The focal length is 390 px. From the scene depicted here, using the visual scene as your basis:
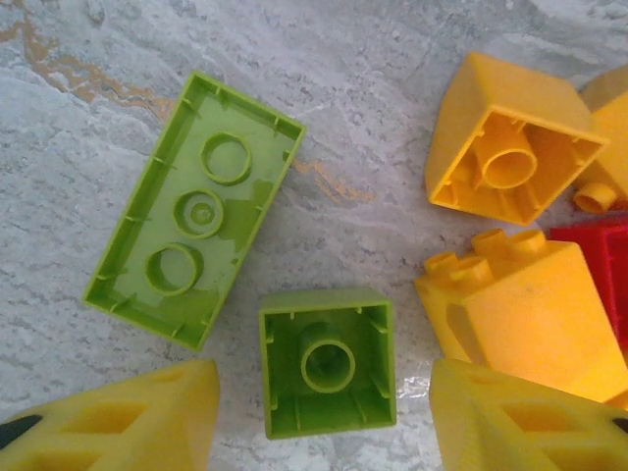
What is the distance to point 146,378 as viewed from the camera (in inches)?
3.10

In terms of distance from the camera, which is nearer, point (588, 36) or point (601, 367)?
point (601, 367)

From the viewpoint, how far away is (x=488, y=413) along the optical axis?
6.5 centimetres

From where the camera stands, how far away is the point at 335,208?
0.373ft

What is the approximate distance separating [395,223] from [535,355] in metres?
0.05

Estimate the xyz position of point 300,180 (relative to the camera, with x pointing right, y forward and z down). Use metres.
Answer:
(-0.005, 0.112, -0.016)

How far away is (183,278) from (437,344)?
7.8 cm

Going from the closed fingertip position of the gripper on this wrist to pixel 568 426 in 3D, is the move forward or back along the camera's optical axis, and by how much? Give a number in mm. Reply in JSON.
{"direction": "back", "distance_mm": 28}

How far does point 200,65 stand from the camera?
10.8 centimetres

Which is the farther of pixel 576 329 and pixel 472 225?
pixel 472 225

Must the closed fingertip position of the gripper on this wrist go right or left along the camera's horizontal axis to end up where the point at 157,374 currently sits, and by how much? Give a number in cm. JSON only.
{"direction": "left", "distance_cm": 3.6}

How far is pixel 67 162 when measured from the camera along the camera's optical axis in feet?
0.34

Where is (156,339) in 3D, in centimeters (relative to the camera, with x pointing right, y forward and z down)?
(-4.6, 10.9, 2.9)

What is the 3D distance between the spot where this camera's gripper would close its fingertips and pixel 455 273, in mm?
41

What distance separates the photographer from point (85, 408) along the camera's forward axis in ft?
0.22

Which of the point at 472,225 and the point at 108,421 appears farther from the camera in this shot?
the point at 472,225

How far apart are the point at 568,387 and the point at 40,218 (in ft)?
0.46

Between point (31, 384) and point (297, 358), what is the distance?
2.92 inches

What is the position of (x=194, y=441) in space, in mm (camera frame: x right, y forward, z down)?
(-26, 79, 42)

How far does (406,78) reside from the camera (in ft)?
0.38

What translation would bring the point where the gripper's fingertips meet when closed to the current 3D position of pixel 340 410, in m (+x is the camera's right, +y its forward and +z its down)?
(0.004, 0.005, 0.010)

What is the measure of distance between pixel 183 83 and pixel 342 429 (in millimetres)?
101

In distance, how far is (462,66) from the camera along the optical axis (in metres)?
0.10

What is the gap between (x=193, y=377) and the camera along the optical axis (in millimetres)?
79

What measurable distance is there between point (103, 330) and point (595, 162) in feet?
0.48
